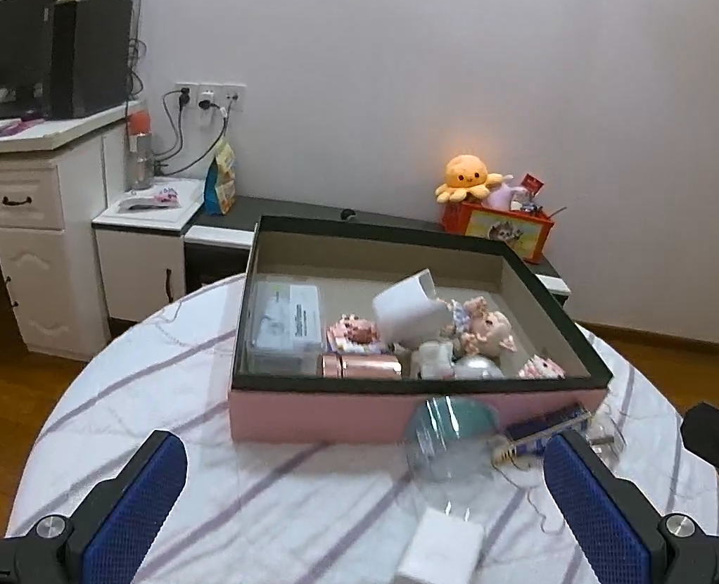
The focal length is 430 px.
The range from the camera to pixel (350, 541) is 215 mm.
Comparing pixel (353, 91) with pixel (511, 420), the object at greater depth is pixel (353, 91).
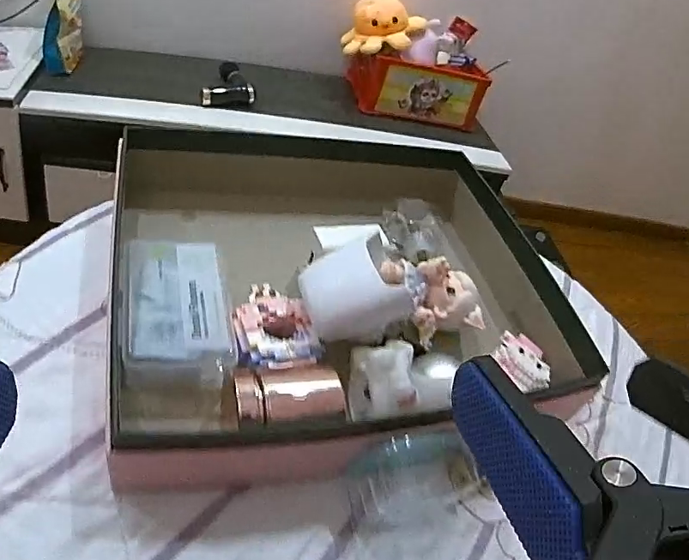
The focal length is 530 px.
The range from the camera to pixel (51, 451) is 222 mm.
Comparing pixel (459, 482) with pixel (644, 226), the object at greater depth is pixel (644, 226).
